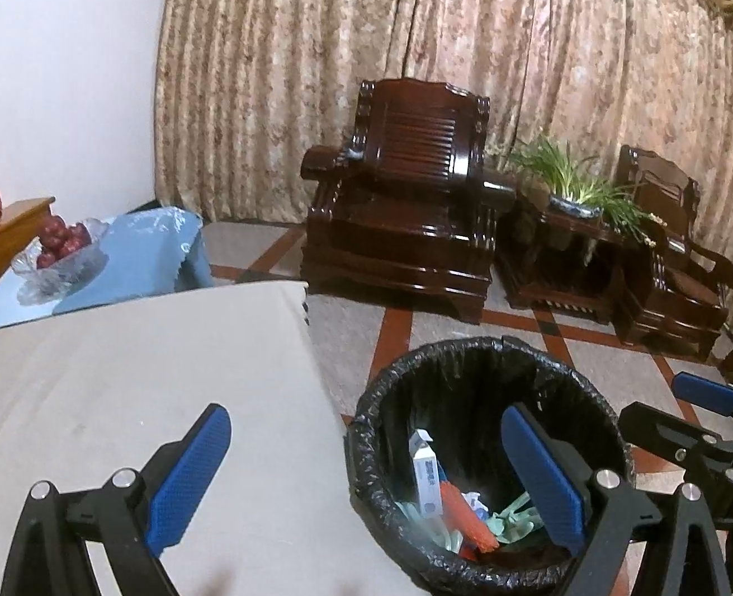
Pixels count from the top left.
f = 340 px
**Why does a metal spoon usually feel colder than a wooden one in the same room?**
Metal conducts heat away from the skin faster than wood does, so it feels colder even at the same temperature.

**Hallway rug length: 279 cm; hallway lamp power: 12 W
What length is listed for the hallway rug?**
The hallway rug is listed as 279 cm long.

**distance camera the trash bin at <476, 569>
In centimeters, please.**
20.0 cm

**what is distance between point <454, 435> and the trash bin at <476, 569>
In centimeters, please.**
28.8 cm

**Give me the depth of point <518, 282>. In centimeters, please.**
155.1 cm

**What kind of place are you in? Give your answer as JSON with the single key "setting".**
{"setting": "living room"}

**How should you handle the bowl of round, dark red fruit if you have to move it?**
Hold the bowl gently with a steady grip and keep it level so the fruit doesn't roll out.

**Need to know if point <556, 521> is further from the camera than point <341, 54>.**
no

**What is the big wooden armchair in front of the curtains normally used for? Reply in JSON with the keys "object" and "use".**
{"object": "wooden armchair", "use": "sitting on"}

